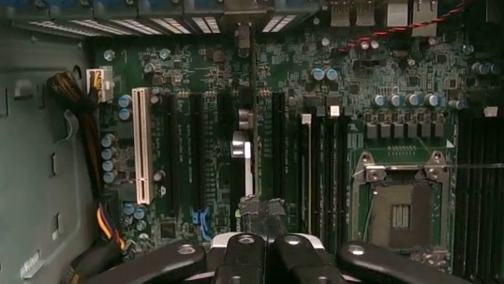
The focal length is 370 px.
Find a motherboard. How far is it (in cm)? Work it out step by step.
Position in the image: (356, 131)
Edges: (102, 134), (501, 141)
Size in pixels = √((501 − 102)² + (141 − 134)²) = 399 px
Real size ≈ 30.8 cm
Depth = focal length × real size ÷ size in pixels = 370 × 30.8 ÷ 399 = 28.6 cm
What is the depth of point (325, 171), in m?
0.283
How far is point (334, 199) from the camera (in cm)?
28.5
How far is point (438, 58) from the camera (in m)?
0.279
